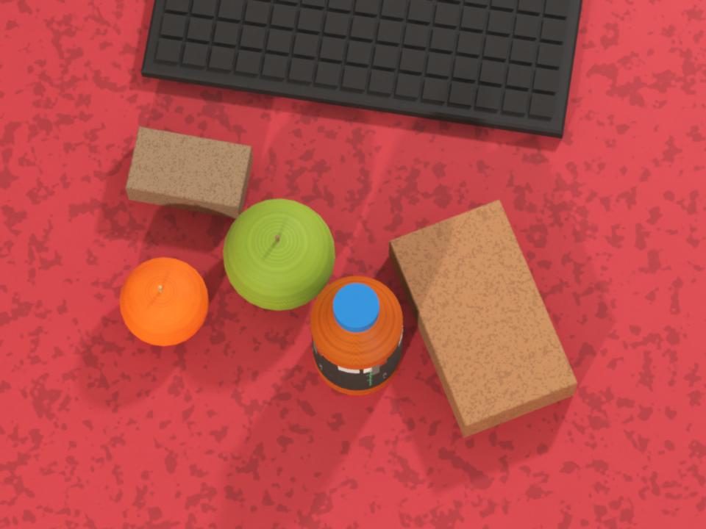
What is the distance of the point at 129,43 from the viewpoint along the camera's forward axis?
2032 mm

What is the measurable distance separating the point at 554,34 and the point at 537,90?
4.3cm

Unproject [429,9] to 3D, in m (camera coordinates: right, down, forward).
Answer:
(0.054, -0.181, 2.019)

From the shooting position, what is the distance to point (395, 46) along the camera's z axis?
2.015m

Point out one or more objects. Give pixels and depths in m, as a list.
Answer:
- bottle (357,335): 1.859 m

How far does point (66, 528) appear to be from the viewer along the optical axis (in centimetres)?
193.9

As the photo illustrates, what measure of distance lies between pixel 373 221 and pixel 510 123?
11.9 centimetres

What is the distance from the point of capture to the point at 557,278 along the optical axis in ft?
6.505

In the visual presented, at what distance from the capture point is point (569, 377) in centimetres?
192.4

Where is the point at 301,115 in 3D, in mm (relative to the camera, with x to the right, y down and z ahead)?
(-36, -105, 2016)

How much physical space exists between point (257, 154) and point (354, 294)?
0.656ft

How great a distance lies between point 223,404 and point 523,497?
0.216m

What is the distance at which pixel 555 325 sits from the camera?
6.475 ft

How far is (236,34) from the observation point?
2015mm

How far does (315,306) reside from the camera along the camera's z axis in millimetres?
1884
